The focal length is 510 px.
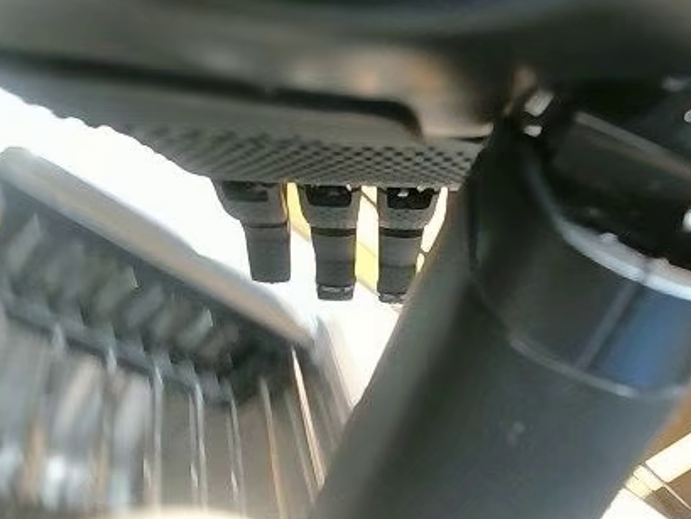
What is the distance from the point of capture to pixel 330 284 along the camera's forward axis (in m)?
0.18

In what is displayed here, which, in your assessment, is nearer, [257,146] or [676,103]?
[676,103]

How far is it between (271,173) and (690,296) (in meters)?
0.06

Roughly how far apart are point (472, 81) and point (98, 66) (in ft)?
0.12

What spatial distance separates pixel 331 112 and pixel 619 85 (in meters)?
0.03

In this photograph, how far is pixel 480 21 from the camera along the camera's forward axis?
0.150 feet

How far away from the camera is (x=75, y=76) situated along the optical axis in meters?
0.06

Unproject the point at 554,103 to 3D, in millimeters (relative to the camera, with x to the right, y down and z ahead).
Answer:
(21, -15, 52)

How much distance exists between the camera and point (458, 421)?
52 millimetres

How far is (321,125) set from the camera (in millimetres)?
65

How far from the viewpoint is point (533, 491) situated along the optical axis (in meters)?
0.05

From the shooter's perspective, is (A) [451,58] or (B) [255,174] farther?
(B) [255,174]

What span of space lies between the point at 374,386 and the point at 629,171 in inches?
1.48

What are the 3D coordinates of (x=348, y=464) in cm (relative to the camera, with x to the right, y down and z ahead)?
(0.0, 2.7, 6.5)

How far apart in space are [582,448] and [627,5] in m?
0.04

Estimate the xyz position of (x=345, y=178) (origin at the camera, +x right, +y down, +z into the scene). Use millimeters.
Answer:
(0, -12, 84)

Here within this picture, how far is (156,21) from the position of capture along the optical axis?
1.95 inches

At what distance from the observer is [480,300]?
0.164 feet

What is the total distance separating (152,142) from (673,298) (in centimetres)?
6.5

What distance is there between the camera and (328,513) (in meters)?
0.07

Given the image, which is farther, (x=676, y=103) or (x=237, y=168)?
(x=237, y=168)
